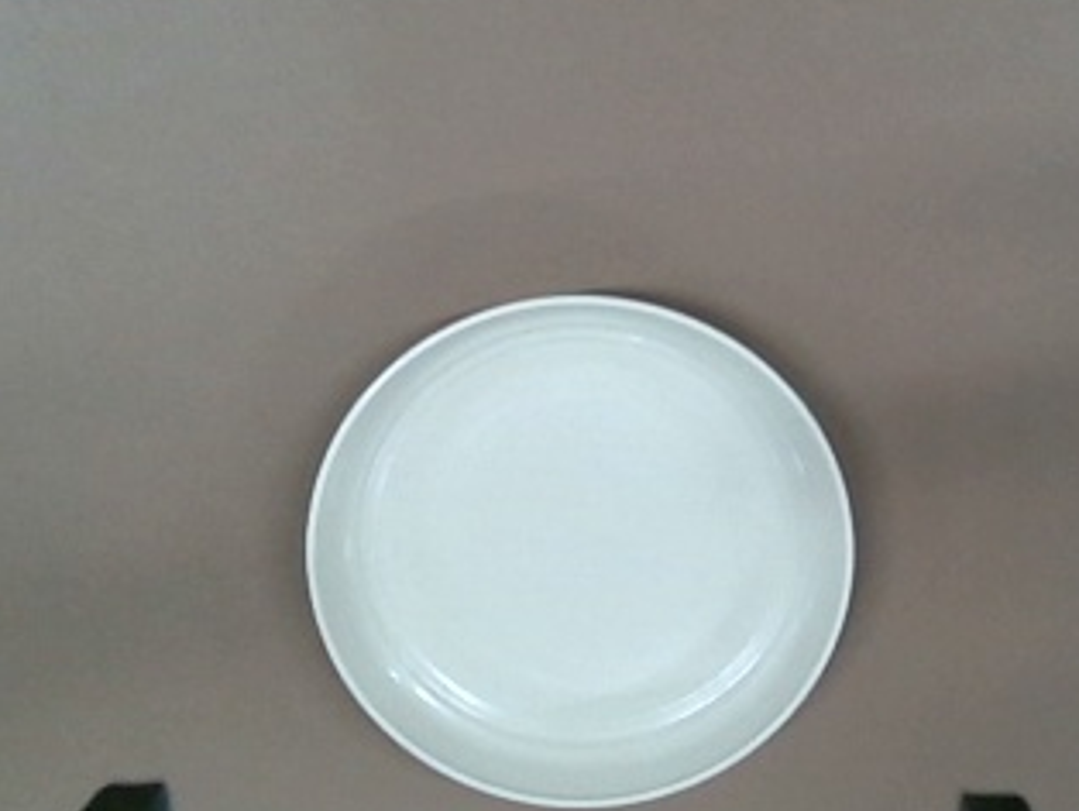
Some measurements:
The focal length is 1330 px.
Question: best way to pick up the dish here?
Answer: Grip the rim gently, keep it level

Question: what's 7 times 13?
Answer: 91

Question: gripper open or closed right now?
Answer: Open, tips are far apart

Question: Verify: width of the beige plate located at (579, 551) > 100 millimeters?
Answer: yes

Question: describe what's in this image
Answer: An empty, round, pale plate with a raised rim sits on a plain brownish-grey surface, with two dark tips just visible at the bottom corners.

